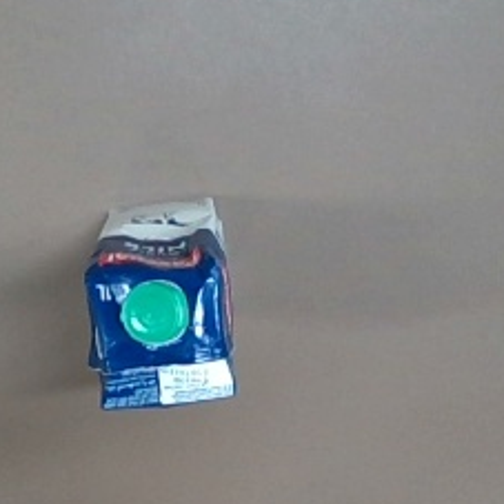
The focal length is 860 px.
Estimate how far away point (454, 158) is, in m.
0.61
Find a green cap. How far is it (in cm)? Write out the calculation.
Location: (156, 307)
Endpoints: (120, 317), (187, 310)
Span in the image = √((187 − 120)² + (317 − 310)²) = 67 px
Physical span ≈ 3.3 cm
Distance = focal length × physical span / span in the image = 860 × 3.3 / 67 = 42.4 cm
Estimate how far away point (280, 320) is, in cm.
63.2
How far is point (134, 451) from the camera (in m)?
0.65
